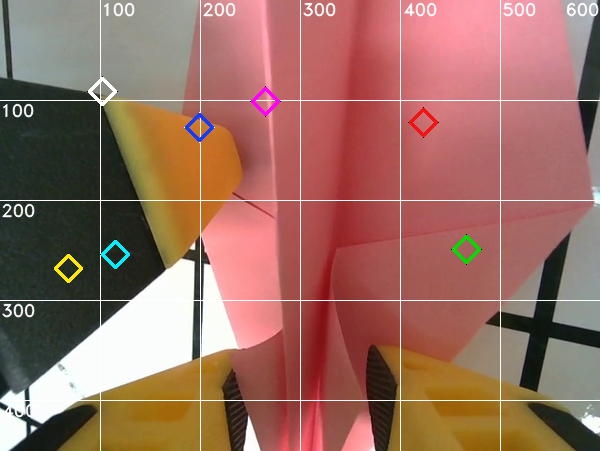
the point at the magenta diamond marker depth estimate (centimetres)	10.3
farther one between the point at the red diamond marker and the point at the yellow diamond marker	point at the red diamond marker
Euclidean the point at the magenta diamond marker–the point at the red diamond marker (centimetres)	4.3
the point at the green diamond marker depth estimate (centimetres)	9.0
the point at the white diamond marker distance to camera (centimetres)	13.3
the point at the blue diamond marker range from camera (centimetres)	8.7
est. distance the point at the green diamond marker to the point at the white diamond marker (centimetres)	13.2
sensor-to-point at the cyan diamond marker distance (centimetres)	7.2
